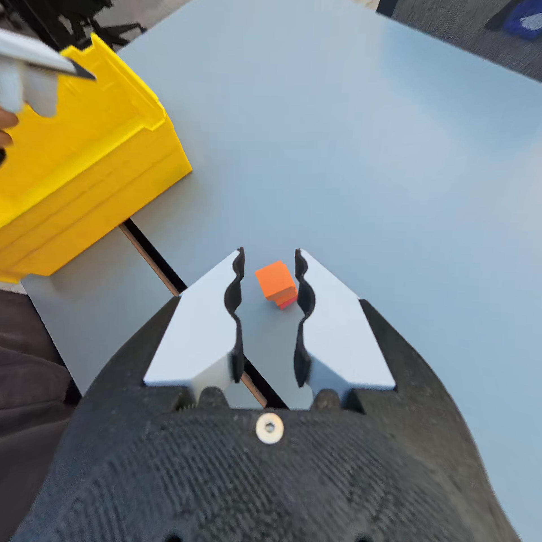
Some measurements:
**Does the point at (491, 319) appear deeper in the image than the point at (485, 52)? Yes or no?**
No

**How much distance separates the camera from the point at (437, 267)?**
About 276 mm.

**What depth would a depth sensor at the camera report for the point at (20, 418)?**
About 219 mm from the camera.

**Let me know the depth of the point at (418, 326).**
Its depth is about 259 mm.

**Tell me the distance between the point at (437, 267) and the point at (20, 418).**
The distance is about 469 mm.

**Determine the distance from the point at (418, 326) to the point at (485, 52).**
Around 2162 mm, point to point.

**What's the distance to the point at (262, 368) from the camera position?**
Close to 264 mm.

